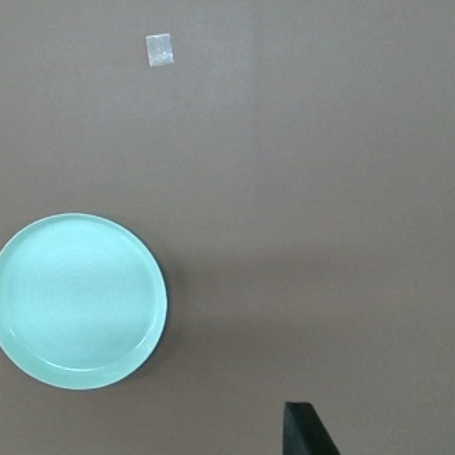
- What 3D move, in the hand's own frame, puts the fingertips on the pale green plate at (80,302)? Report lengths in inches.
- Go 2.8in to the left, 2.9in down and 15.9in forward.
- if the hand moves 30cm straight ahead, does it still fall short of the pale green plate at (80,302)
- yes
